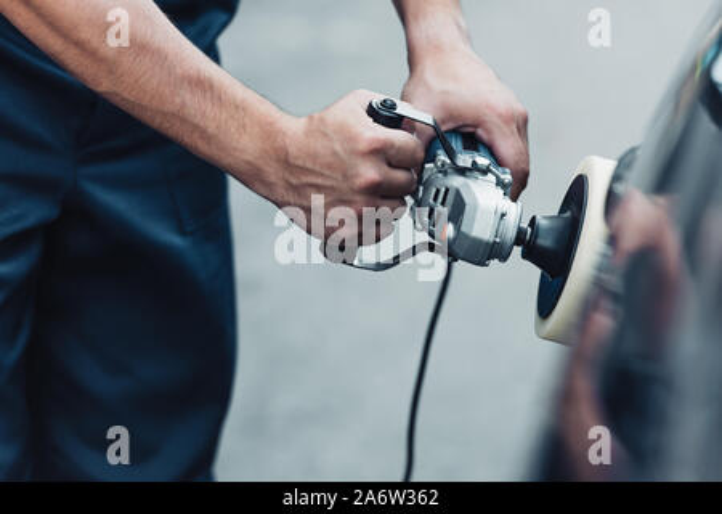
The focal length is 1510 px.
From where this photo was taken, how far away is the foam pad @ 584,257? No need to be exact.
4 ft.

